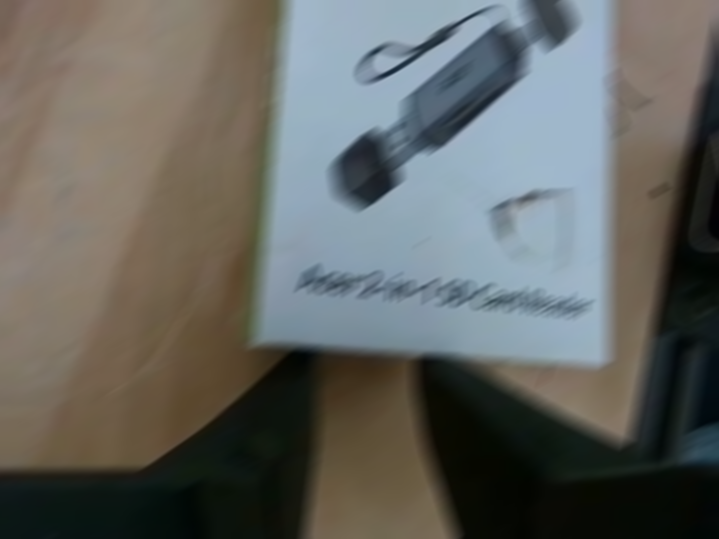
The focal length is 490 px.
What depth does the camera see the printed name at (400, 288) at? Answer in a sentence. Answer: Along the camera's viewing axis, the printed name at (400, 288) is 9.9 cm out.
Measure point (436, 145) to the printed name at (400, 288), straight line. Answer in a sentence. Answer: The Euclidean distance from point (436, 145) to the printed name at (400, 288) measures 3.3 cm.
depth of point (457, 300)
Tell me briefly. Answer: Point (457, 300) sits 10.2 cm from the camera.
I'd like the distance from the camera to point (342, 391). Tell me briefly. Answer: Along the camera's viewing axis, point (342, 391) is 11.6 cm out.
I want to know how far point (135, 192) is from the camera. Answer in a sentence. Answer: From the viewpoint of this photo, point (135, 192) is 11.0 cm away.
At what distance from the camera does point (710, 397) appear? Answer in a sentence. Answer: From the look of it, point (710, 397) is 15.0 cm from the camera.
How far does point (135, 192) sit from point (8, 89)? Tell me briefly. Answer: As the crow flies, point (8, 89) to point (135, 192) is 3.7 cm.
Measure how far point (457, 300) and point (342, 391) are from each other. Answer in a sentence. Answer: In the real scene, point (457, 300) and point (342, 391) are separated by 3.6 cm, point to point.
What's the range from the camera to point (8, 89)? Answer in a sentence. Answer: Seen from the camera, point (8, 89) lies at a depth of 10.5 cm.
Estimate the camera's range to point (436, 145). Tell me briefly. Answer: From the lens, point (436, 145) is about 10.7 cm away.
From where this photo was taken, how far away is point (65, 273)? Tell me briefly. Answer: Along the camera's viewing axis, point (65, 273) is 10.2 cm out.
